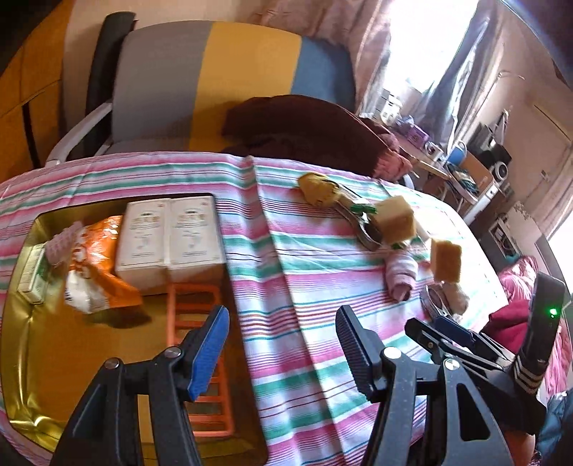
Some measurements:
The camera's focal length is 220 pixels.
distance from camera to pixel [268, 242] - 0.297m
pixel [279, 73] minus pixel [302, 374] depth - 0.479m
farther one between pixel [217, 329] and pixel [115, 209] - pixel [115, 209]
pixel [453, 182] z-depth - 1.337m
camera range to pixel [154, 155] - 0.352m
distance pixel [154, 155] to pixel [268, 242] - 0.298m
